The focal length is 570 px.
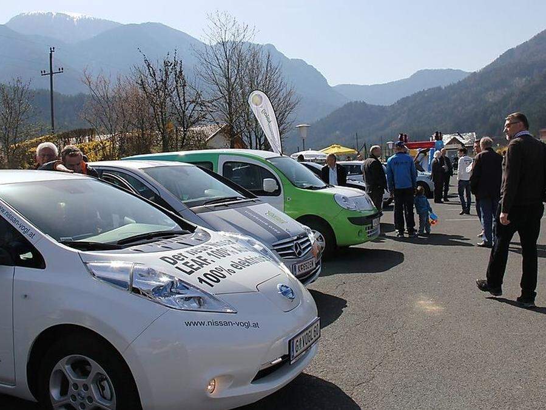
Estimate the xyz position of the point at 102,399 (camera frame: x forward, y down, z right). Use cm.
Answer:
(315, 106, -93)

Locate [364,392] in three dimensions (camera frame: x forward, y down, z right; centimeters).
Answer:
(388, 127, 62)

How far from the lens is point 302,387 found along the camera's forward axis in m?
3.98

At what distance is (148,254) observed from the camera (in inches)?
137

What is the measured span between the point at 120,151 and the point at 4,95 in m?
7.16

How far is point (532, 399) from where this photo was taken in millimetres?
3671

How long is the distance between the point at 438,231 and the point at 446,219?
2511 millimetres

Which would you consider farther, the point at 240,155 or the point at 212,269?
the point at 240,155

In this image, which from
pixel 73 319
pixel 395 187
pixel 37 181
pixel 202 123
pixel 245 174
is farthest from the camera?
pixel 202 123

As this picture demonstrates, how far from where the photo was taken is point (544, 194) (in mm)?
5901

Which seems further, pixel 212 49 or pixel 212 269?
pixel 212 49

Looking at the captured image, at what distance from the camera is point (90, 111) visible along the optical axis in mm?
28649

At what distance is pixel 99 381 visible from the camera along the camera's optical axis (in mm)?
3156

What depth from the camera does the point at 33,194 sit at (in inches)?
152

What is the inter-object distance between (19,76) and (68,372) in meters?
28.7

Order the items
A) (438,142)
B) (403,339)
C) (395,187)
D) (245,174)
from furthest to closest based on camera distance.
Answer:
(438,142)
(395,187)
(245,174)
(403,339)

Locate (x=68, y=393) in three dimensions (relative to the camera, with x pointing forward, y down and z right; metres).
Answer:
(3.24, 1.06, -1.15)

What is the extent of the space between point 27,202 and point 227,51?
2490 cm

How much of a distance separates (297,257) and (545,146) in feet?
9.34

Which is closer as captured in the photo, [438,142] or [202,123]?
[202,123]

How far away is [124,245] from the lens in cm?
360

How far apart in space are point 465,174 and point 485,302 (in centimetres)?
952

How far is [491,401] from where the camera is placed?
3662 mm
